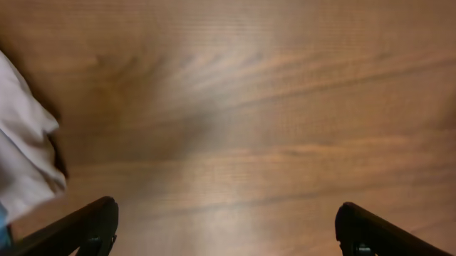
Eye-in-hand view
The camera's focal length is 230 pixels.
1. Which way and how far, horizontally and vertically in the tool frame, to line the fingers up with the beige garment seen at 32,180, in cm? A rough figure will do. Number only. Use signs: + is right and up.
[-19, -7]
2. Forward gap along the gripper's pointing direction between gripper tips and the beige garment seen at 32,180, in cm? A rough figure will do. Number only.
10
